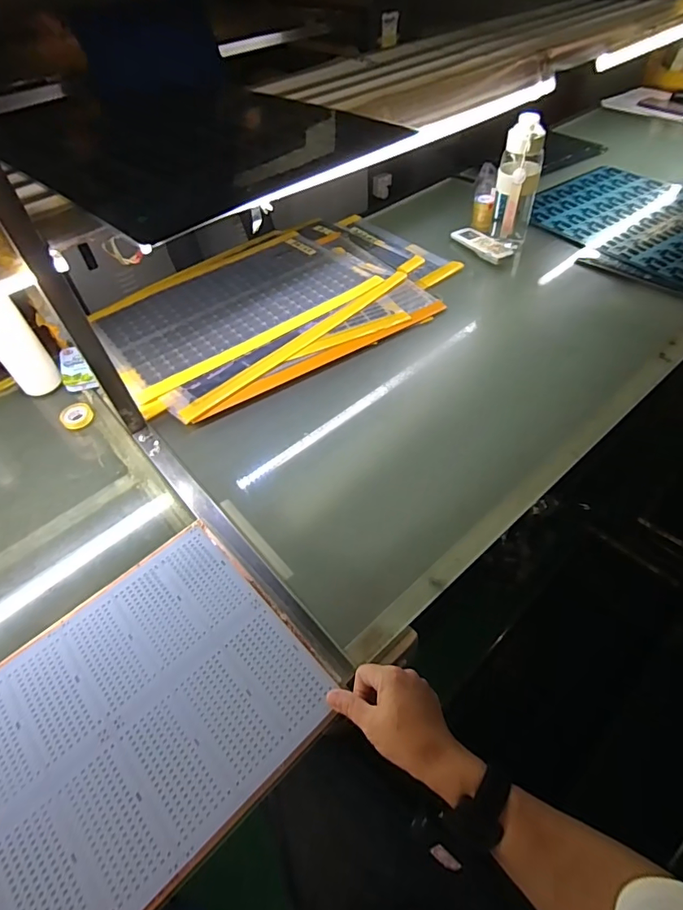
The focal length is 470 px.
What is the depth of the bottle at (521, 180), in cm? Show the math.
Edges: (532, 110), (500, 243)
Real size ≈ 28.0 cm
Size in pixels = √((532 - 500)² + (243 - 110)²) = 137 px
Depth = focal length × real size / size in pixels = 470 × 28.0 / 137 = 96.1 cm
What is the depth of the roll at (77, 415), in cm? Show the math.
Edges: (58, 417), (95, 417)
Real size ≈ 5.8 cm
Size in pixels = 95 - 58 = 37 px
Depth = focal length × real size / size in pixels = 470 × 5.8 / 37 = 73.7 cm
